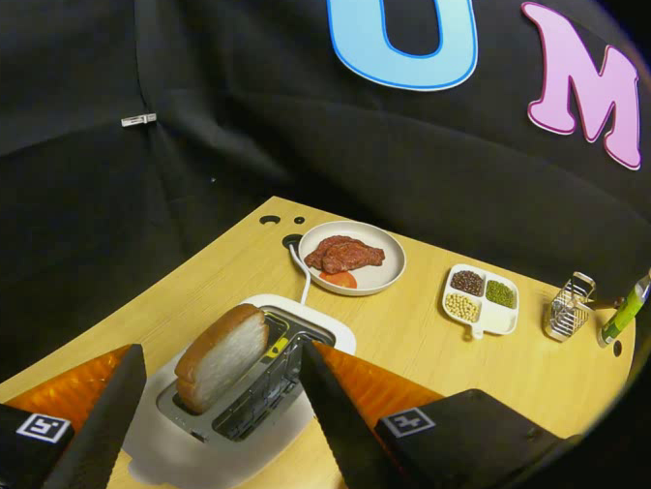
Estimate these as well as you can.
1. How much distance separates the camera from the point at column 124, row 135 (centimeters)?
About 63.8 cm
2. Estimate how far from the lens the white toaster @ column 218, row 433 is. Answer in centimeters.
About 17.3 cm
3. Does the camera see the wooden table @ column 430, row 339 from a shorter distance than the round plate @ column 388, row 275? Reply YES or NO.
YES
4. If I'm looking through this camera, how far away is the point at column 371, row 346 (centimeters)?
About 44.3 cm
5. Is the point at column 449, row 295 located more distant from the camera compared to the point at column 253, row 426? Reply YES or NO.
YES
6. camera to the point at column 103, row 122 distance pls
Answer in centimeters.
About 57.2 cm
